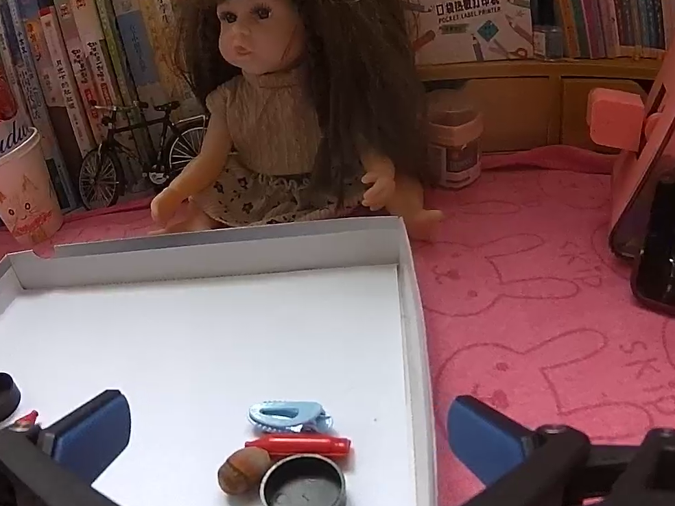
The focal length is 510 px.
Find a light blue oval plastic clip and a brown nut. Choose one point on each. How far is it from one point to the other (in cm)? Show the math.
Light blue oval plastic clip: pixel (274, 413), depth ≈ 22.8 cm
Brown nut: pixel (244, 470), depth ≈ 19.8 cm
Offset in the image plane ≈ 2.0 cm
Depth offset = 22.8 − 19.8 = 3.0 cm
Straight-line distance = √(offset in the image plane² + depth offset²) = √(2.0² + 3.0²) = 3.6 cm
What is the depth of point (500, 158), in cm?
41.7
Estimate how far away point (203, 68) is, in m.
0.38
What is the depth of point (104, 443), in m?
0.11
